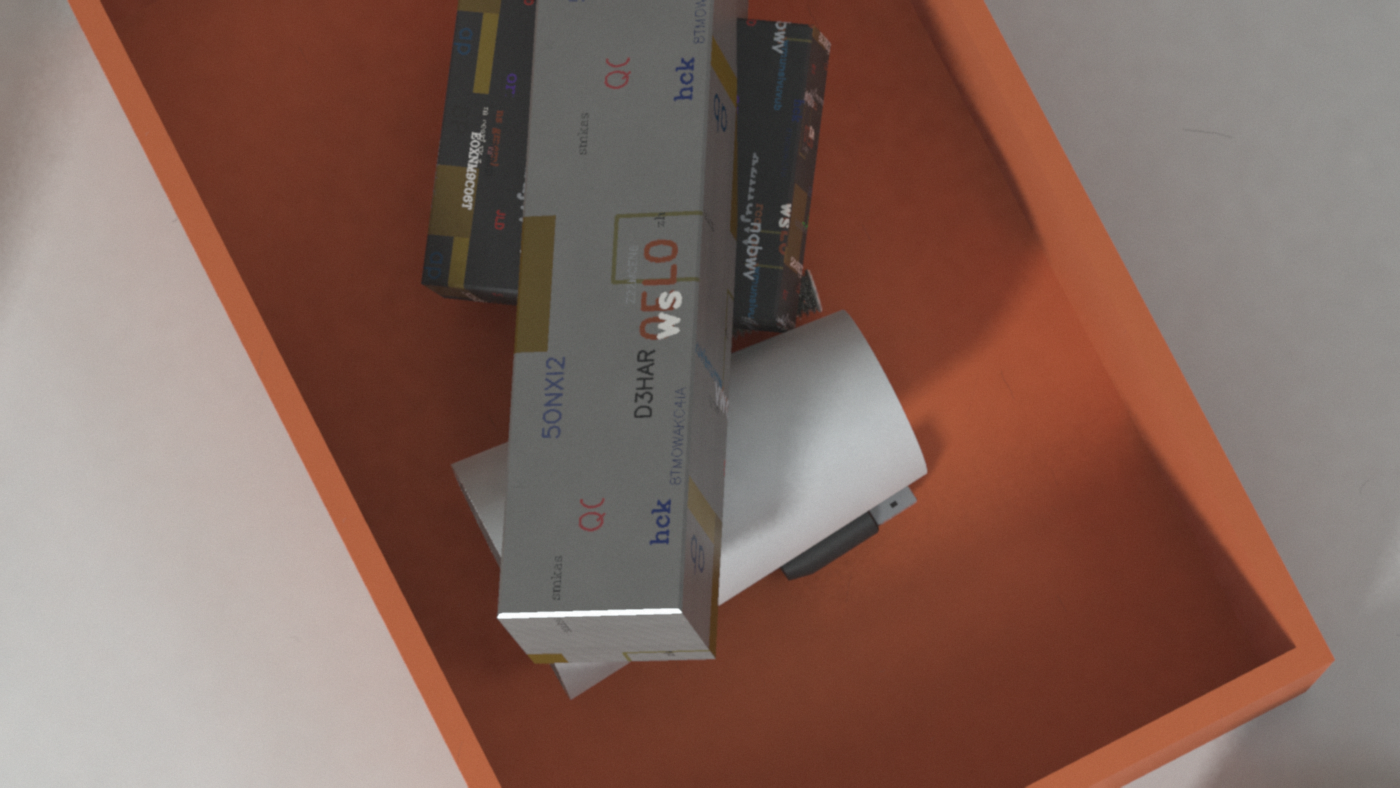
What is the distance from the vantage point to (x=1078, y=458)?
1555 mm

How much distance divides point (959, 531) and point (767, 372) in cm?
8.0

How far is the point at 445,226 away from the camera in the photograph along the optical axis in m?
1.527

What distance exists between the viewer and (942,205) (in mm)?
1565

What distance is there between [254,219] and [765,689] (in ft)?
0.585

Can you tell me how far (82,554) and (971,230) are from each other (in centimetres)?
24.2

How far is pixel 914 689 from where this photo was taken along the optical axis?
60.86 inches

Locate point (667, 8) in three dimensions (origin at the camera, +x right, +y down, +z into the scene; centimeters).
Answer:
(-0.8, -9.5, 149.8)

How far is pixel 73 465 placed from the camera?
5.113 feet

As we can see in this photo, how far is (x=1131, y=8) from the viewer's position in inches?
62.02

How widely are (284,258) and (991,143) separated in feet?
0.601

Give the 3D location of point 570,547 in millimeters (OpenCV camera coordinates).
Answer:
(-31, 37, 1453)

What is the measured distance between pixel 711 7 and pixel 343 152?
123mm

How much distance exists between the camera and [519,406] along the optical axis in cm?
146.9

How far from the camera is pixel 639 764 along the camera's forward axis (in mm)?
1543

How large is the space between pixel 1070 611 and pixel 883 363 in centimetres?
7.9

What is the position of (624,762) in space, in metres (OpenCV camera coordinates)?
(-0.019, 0.093, 1.543)

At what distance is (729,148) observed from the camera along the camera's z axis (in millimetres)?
1507
